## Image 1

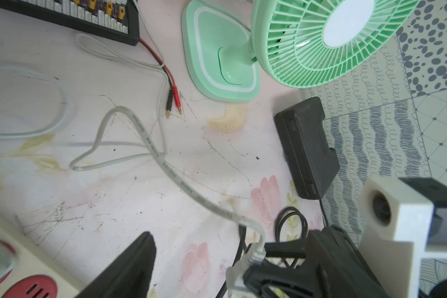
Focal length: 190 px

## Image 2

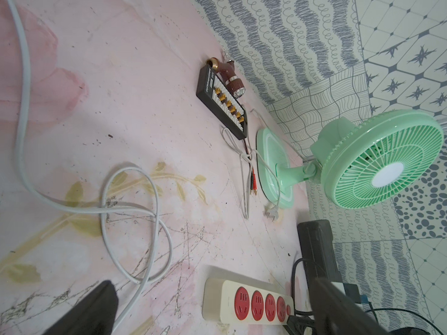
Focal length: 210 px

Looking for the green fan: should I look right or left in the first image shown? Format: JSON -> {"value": "right"}
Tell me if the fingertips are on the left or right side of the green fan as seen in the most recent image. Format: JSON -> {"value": "left"}
